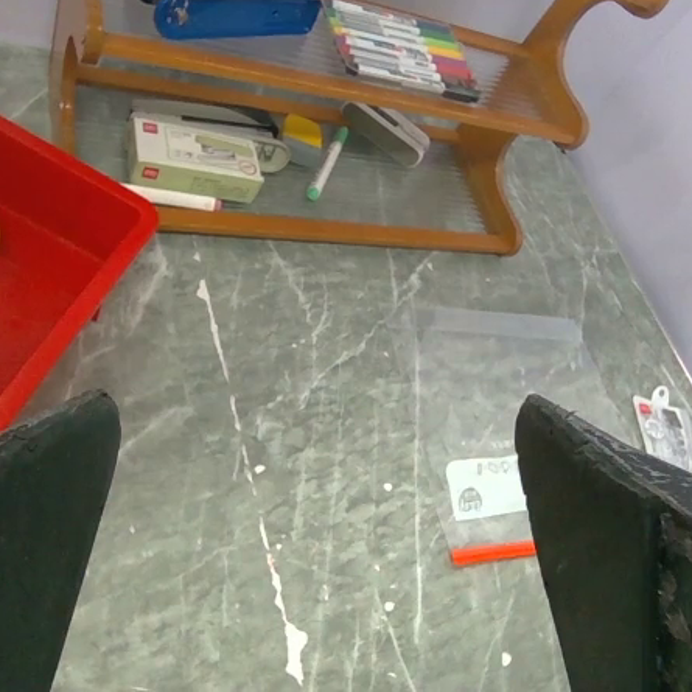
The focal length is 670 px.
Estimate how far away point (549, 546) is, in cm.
12.3
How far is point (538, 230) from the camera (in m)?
0.856
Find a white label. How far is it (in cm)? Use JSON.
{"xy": [485, 490], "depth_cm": 60.1}
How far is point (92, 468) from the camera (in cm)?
13.2
